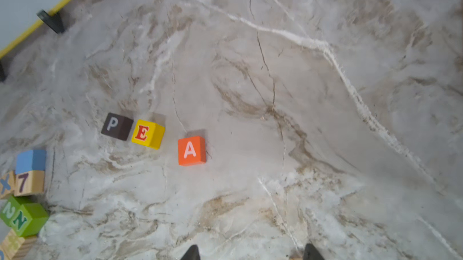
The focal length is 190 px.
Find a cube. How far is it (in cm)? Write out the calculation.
Location: (148, 133)
Edge pixels: (144, 145), (151, 122)
Size in the image = √((151 - 144)² + (145 - 122)²) = 24 px
Actual size ≈ 2.8 cm
Depth = focal length × actual size / size in the image = 190 × 2.8 / 24 = 22.2 cm
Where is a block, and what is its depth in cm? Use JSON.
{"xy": [118, 124], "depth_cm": 25.4}
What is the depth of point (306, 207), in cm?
20.4
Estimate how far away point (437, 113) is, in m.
0.197
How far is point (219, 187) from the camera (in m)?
0.227
